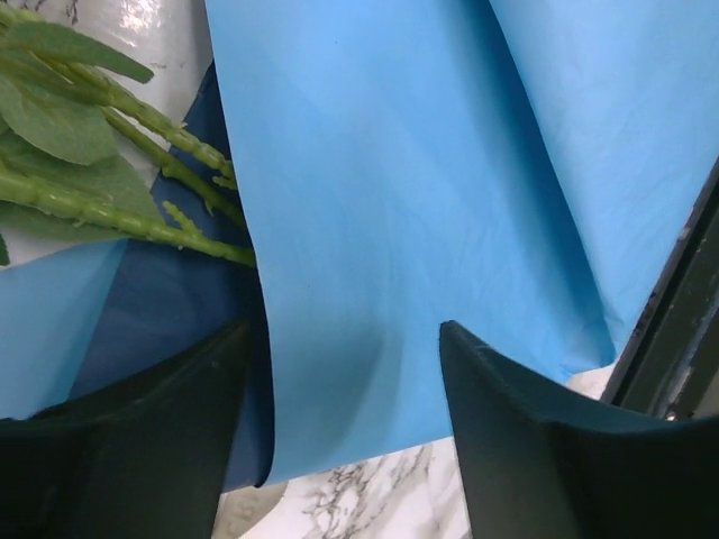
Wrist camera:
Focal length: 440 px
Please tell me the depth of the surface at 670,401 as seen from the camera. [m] 0.384m
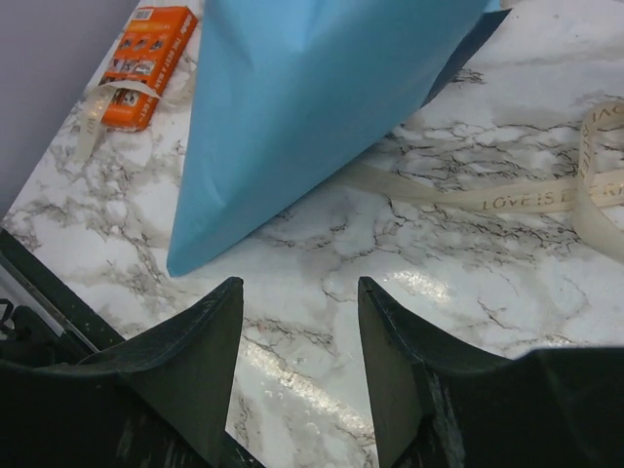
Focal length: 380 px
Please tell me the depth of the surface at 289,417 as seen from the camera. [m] 0.313m
